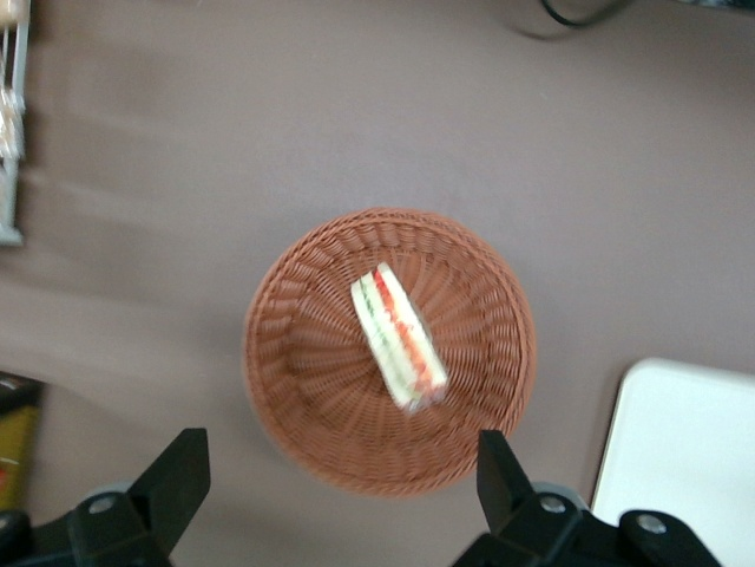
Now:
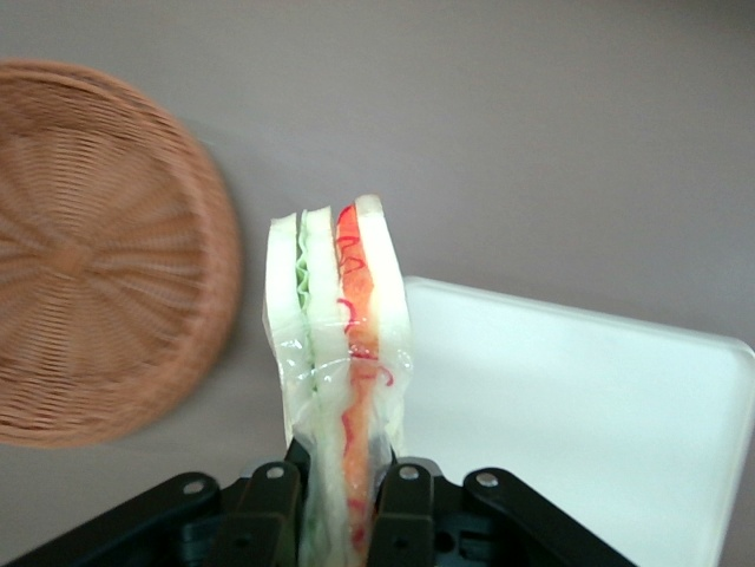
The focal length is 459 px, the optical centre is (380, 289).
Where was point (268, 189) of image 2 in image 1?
[533, 290]
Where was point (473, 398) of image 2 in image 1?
[693, 457]
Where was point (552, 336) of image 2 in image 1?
out of view
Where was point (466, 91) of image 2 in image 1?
[692, 209]
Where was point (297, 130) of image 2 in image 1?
[557, 243]
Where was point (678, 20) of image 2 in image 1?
out of view
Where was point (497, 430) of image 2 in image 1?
[713, 484]
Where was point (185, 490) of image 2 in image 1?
on the gripper
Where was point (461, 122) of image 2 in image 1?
[688, 233]
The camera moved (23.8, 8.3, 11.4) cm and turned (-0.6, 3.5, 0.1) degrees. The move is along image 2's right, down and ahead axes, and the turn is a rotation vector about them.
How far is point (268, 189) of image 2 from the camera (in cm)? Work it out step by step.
In image 1: (533, 290)
Lens distortion: small
Without the rotation = (533, 290) rotated by (0.6, -3.5, -0.1) degrees = (502, 285)
Disparity in x = 502 − 268 = 234 px
Pixels from centre = 502 − 380 = 122 px
Depth = (focal length × move right − pixels from centre × move ahead) ÷ disparity = (459 × 23.8 − 122 × 11.4) ÷ 234 = (10924.2 − 1390.8) ÷ 234 = 9533.4 ÷ 234 = 40.7 cm
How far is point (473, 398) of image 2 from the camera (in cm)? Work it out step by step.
In image 1: (693, 457)
Lens distortion: small
Without the rotation = (693, 457) rotated by (0.6, -3.5, -0.1) degrees = (653, 445)
Disparity in x = 653 − 473 = 180 px
Pixels from centre = 653 − 380 = 273 px
Depth = (focal length × move right − pixels from centre × move ahead) ÷ disparity = (459 × 23.8 − 273 × 11.4) ÷ 180 = (10924.2 − 3112.2) ÷ 180 = 7812 ÷ 180 = 43.4 cm
